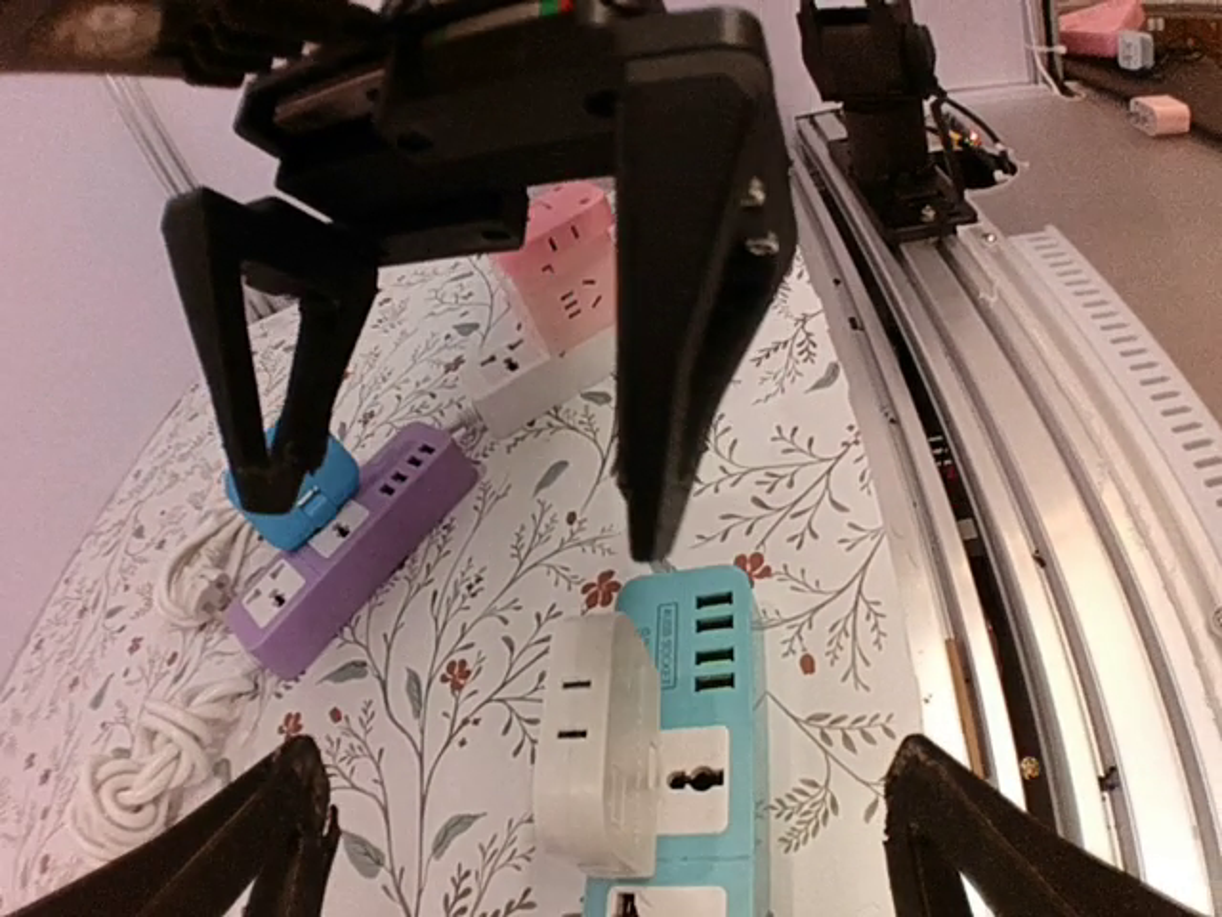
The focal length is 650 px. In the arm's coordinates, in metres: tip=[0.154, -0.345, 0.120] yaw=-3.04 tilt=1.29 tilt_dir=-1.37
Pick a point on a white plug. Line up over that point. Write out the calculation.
White plug: at (596, 765)
Going straight down, the gripper lands at: (713, 877)
Error right in the image ≈ -0.014 m
Error up in the image ≈ 0.018 m
Image right, in the arm's axes = (cos(yaw), sin(yaw)) = (cos(-3.04), sin(-3.04)) = (-0.995, -0.101)
Image up, in the arm's axes = (-sin(yaw), cos(yaw)) = (0.101, -0.995)
Move = error right × image right + error up × image up = -0.014 × (-0.995, -0.101) + 0.018 × (0.101, -0.995) = (0.016, -0.016) m
New position = tip + move = (0.154, -0.345) + (0.016, -0.016) = (0.170, -0.361) m
Distance to move = √(0.016² + (-0.016)²) = 0.023 m
Lined up to begin with (within 0.02 m)? 0.023 ≥ 0.02, so no
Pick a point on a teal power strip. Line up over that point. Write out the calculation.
Teal power strip: at (694, 616)
Going straight down, the gripper lands at: (713, 877)
Error right in the image ≈ 0.001 m
Error up in the image ≈ 0.087 m
Image right, in the arm's axes = (cos(yaw), sin(yaw)) = (cos(-3.04), sin(-3.04)) = (-0.995, -0.101)
Image up, in the arm's axes = (-sin(yaw), cos(yaw)) = (0.101, -0.995)
Move = error right × image right + error up × image up = 0.001 × (-0.995, -0.101) + 0.087 × (0.101, -0.995) = (0.008, -0.087) m
New position = tip + move = (0.154, -0.345) + (0.008, -0.087) = (0.162, -0.432) m
Distance to move = √(0.008² + (-0.087)²) = 0.087 m
Lined up to begin with (within 0.02 m)? 0.087 ≥ 0.02, so no
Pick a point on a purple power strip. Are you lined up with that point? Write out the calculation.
Purple power strip: at (294, 610)
Going straight down, the gripper lands at: (713, 877)
Error right in the image ≈ -0.194 m
Error up in the image ≈ 0.128 m
Image right, in the arm's axes = (cos(yaw), sin(yaw)) = (cos(-3.04), sin(-3.04)) = (-0.995, -0.101)
Image up, in the arm's axes = (-sin(yaw), cos(yaw)) = (0.101, -0.995)
Move = error right × image right + error up × image up = -0.194 × (-0.995, -0.101) + 0.128 × (0.101, -0.995) = (0.206, -0.108) m
New position = tip + move = (0.154, -0.345) + (0.206, -0.108) = (0.360, -0.453) m
Distance to move = √(0.206² + (-0.108)²) = 0.233 m
Lined up (within 0.02 m)? 0.233 ≥ 0.02, so no
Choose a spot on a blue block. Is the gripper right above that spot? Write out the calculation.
Blue block: at (333, 486)
Going straight down, the gripper lands at: (713, 877)
Error right in the image ≈ -0.177 m
Error up in the image ≈ 0.193 m
Image right, in the arm's axes = (cos(yaw), sin(yaw)) = (cos(-3.04), sin(-3.04)) = (-0.995, -0.101)
Image up, in the arm's axes = (-sin(yaw), cos(yaw)) = (0.101, -0.995)
Move = error right × image right + error up × image up = -0.177 × (-0.995, -0.101) + 0.193 × (0.101, -0.995) = (0.196, -0.174) m
New position = tip + move = (0.154, -0.345) + (0.196, -0.174) = (0.350, -0.519) m
Distance to move = √(0.196² + (-0.174)²) = 0.262 m
Lined up (within 0.02 m)? 0.262 ≥ 0.02, so no
